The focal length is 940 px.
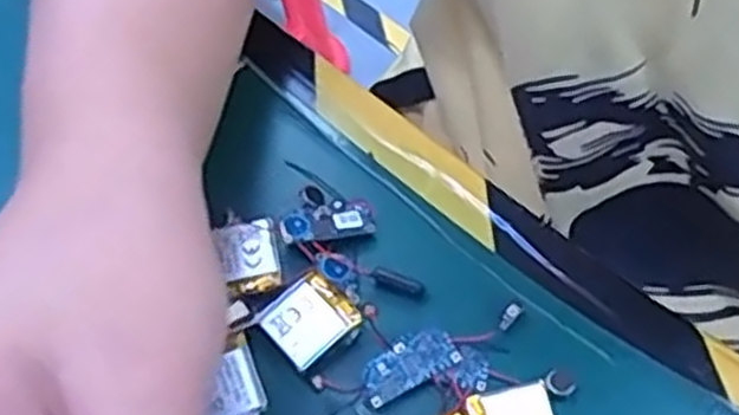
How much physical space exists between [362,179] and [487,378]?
75mm

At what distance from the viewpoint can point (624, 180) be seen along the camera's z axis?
0.988 ft

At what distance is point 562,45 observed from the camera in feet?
0.88

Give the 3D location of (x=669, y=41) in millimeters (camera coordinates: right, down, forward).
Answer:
(85, -47, 260)

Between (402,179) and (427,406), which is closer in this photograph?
(427,406)

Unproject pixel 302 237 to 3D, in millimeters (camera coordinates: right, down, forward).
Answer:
(-20, 9, 281)

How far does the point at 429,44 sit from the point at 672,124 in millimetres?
155

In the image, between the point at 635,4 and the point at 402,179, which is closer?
the point at 635,4

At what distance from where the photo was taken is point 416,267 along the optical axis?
11.10 inches

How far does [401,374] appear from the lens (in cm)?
26.2

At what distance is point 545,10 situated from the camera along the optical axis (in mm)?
265

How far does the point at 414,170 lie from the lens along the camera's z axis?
0.981ft

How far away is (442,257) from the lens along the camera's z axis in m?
0.28

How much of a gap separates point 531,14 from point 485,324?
0.09 metres

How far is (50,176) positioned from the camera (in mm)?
211

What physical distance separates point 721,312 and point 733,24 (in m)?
0.12

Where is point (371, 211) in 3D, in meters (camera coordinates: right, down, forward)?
(0.001, 0.001, 0.290)

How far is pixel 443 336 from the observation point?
0.27 m

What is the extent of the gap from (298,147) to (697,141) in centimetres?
12.4
